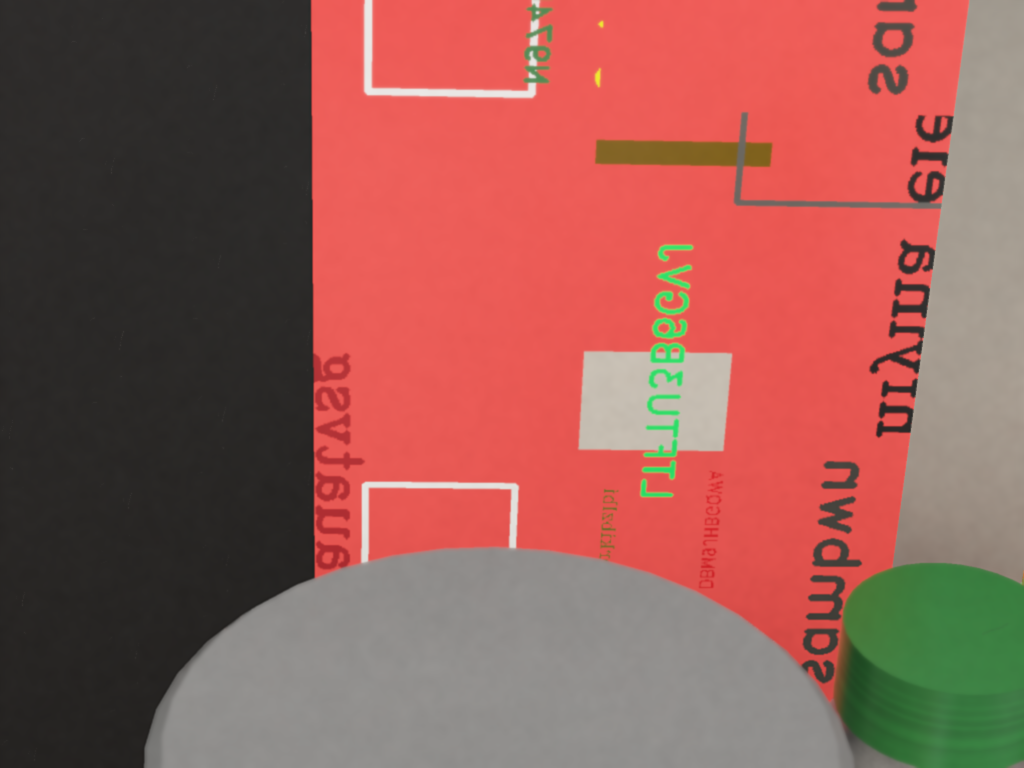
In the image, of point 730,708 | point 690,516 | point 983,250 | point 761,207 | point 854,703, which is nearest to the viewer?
point 730,708

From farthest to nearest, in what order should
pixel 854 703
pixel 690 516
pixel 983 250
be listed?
1. pixel 983 250
2. pixel 690 516
3. pixel 854 703

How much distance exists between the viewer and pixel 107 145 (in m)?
0.93

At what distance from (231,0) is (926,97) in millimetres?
631

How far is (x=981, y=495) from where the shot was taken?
1.907 feet

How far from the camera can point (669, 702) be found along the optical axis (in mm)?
297

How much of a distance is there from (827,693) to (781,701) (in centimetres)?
15.4

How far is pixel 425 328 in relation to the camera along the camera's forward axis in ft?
1.34

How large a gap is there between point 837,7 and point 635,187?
0.04 m

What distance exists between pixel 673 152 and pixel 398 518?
8.0cm

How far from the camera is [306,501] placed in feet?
3.84

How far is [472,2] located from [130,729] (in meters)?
0.73

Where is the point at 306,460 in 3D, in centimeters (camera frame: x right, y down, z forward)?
(-9.4, 3.5, 115.8)

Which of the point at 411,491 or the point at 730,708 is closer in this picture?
the point at 730,708

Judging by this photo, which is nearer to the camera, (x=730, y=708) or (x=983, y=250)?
(x=730, y=708)

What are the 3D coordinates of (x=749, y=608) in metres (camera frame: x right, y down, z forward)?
(0.041, 0.039, 0.439)

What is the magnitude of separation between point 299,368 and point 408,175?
738 mm

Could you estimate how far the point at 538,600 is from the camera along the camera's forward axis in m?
0.31

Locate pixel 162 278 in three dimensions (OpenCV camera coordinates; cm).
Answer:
(-13.7, -4.1, 99.2)

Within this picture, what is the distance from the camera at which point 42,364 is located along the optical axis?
0.93 metres

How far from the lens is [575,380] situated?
0.41 meters

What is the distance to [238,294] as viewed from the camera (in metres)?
1.05
